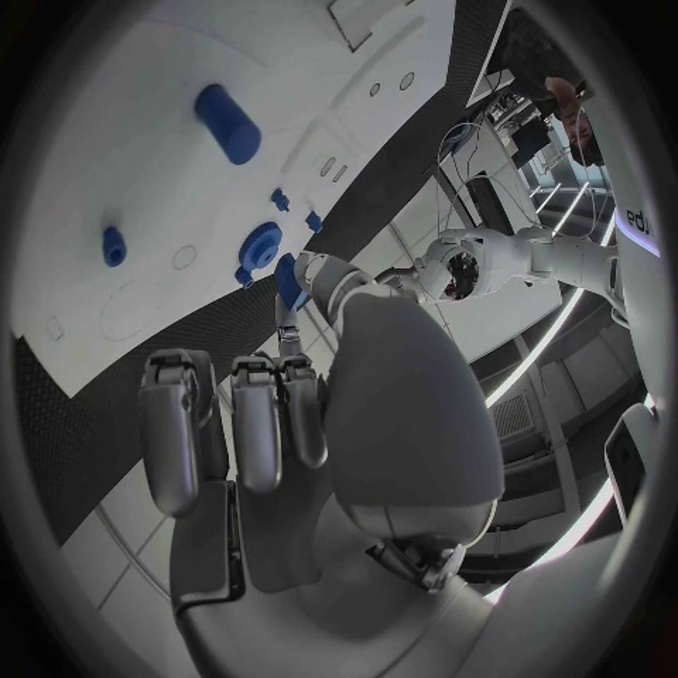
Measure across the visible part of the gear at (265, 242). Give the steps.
Real size ≈ 6.1 cm
Endpoints: (242, 266), (280, 228)
Apparent size = √((280 − 242)² + (266 − 228)²) = 54 px
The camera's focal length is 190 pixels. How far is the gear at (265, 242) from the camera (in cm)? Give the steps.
Distance = focal length × real size ÷ apparent size = 190 × 6.1 ÷ 54 = 21.5 cm
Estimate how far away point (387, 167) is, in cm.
35.6
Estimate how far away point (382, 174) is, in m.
0.373
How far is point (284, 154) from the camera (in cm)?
14.0
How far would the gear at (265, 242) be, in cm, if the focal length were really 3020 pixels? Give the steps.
Distance = focal length × real size ÷ apparent size = 3020 × 6.1 ÷ 54 = 341.1 cm
